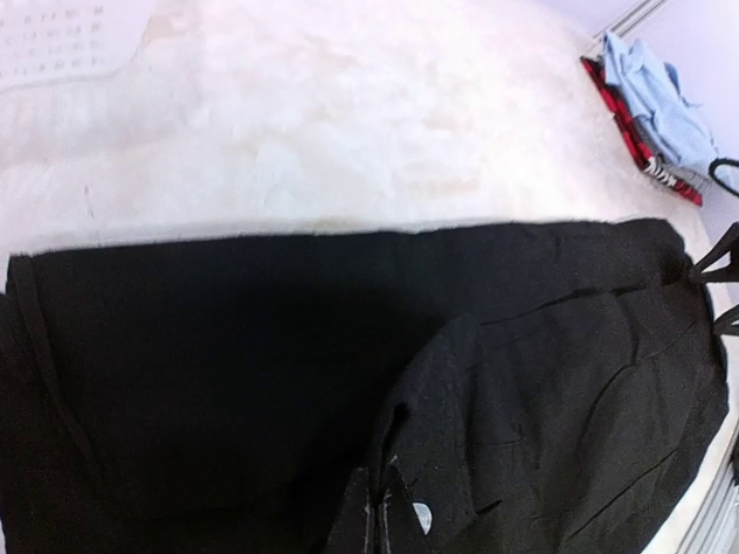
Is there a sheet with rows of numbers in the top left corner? Yes, part of a pale sheet with rows of numbers shows in the top left corner.
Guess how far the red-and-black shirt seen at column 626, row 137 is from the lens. 0.461 m
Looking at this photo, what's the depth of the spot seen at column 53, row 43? 0.126 m
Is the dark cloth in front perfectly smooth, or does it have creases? It has creases and folds, especially on its right side.
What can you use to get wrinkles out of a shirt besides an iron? A garment steamer.
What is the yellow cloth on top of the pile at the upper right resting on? The cloth on top of that pile is light blue, not yellow, and it rests on red and black patterned fabric.
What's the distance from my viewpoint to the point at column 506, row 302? 0.227 m
